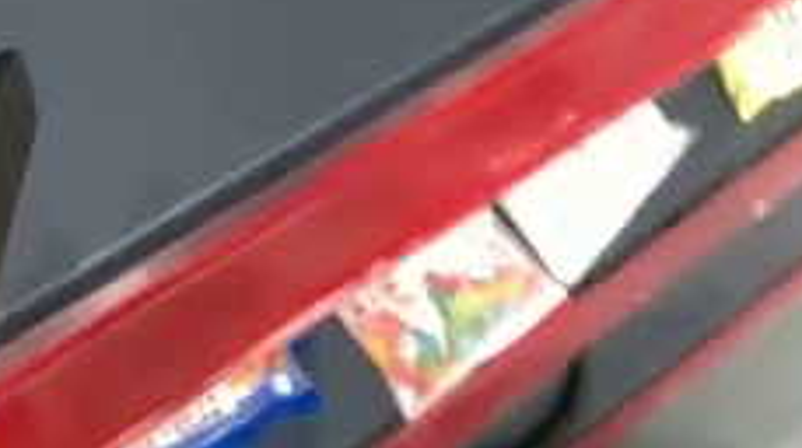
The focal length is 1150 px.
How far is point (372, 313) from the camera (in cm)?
68.6
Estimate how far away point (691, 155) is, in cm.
77.0
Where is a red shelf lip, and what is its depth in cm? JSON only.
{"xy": [85, 379], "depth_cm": 26.7}
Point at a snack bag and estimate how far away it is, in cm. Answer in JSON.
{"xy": [443, 309], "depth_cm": 69.2}
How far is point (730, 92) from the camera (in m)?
0.790
